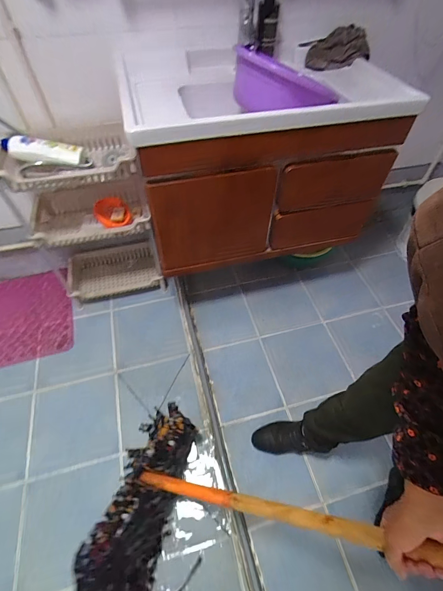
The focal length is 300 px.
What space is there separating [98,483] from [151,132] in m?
1.044

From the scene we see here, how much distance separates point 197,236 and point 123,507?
75.9 centimetres

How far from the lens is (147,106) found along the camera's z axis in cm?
104.4

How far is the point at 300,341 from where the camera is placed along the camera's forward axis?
50.28 inches

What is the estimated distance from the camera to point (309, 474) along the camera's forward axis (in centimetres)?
99.6

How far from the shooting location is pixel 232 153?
2.539ft

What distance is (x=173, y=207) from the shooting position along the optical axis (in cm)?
86.1

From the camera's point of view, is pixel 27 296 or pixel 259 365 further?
pixel 27 296

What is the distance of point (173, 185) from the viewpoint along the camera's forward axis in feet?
2.639

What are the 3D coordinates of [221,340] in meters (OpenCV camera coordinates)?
(0.001, 0.192, 1.266)

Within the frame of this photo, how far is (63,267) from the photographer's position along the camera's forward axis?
1.431 m

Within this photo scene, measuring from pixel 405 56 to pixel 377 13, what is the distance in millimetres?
184

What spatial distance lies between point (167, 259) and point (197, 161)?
1.129 feet

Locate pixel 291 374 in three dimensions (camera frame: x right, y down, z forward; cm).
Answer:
(28.0, 31.6, 119.0)

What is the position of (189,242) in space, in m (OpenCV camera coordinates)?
(-0.105, -0.173, 0.983)

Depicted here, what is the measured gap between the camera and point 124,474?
0.964 meters

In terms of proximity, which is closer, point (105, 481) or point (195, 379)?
point (105, 481)

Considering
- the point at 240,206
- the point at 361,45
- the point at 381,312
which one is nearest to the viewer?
the point at 240,206

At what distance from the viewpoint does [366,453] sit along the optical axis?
100.9cm

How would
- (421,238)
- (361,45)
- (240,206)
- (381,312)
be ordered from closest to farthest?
(421,238) < (240,206) < (361,45) < (381,312)

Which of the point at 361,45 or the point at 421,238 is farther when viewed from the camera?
the point at 361,45

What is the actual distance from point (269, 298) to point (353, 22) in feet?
3.390

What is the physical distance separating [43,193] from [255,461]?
1.214 m
